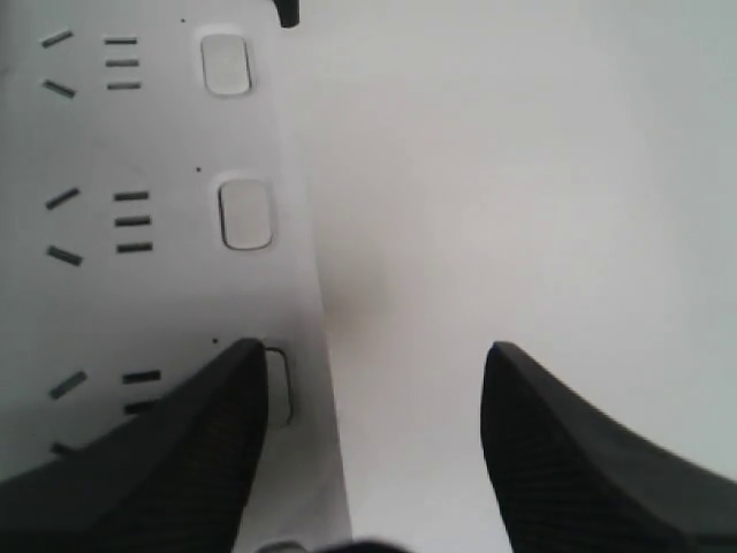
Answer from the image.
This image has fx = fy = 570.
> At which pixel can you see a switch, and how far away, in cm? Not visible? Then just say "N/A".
<278, 386>, 13 cm
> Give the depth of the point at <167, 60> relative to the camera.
14 cm
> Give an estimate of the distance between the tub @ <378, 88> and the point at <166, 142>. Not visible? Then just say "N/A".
N/A
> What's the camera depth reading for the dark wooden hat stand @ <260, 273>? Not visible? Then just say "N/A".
N/A
